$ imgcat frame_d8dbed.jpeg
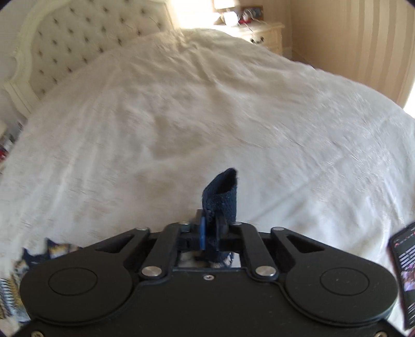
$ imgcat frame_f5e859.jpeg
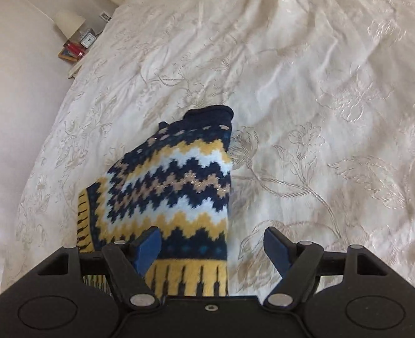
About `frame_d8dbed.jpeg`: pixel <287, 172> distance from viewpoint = 20.5 cm.
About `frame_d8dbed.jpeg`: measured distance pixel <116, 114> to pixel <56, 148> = 31.5 cm.
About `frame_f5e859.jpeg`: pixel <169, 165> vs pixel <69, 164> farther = Pixel <69, 164>.
